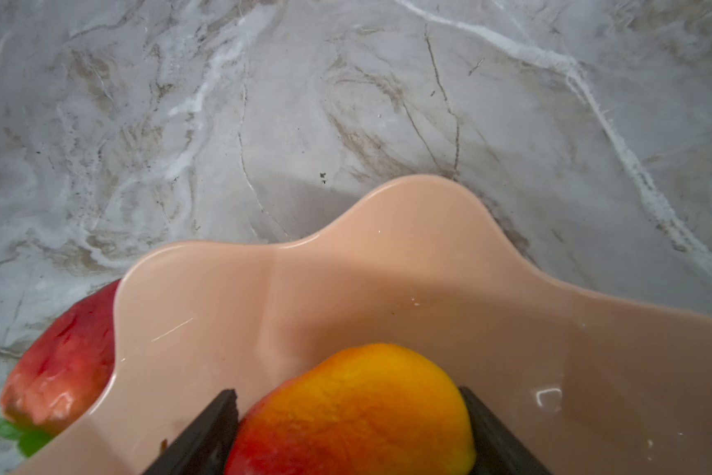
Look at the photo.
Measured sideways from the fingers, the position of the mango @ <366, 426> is 0.2 in to the right.
